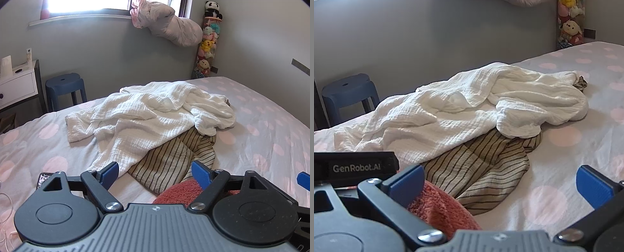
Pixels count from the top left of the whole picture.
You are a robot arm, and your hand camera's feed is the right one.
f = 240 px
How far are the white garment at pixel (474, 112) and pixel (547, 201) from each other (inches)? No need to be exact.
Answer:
10 in
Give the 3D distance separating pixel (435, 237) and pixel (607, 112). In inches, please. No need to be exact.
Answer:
23 in
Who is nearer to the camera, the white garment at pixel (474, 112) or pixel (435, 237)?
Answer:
pixel (435, 237)
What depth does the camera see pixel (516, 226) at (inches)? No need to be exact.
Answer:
12 in
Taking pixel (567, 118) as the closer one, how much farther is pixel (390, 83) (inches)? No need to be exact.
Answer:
38 in
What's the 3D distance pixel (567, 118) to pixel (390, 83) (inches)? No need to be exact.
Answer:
48 in
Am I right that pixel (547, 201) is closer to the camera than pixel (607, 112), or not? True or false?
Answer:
true
